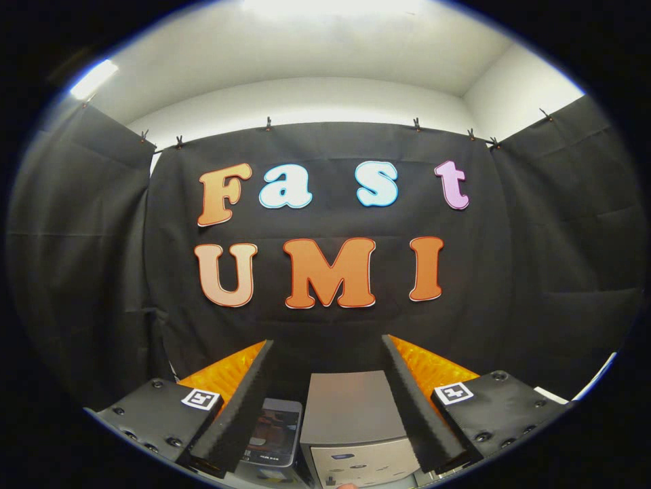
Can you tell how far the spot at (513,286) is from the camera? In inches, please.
35.3 in.
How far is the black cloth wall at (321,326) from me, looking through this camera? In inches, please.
35.6 in.
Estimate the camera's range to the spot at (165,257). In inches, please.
38.0 in.
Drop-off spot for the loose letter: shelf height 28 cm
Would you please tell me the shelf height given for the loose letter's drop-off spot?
The shelf height given for the drop-off spot is 28 cm.
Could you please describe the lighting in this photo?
The scene is brightly lit from overhead, with the edges of the round fisheye view falling off into black.
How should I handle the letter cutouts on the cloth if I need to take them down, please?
Please hold each letter by its edges and peel it off gently so that neither it nor the cloth gets damaged.
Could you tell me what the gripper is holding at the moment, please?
Nothing, the jaws are open.
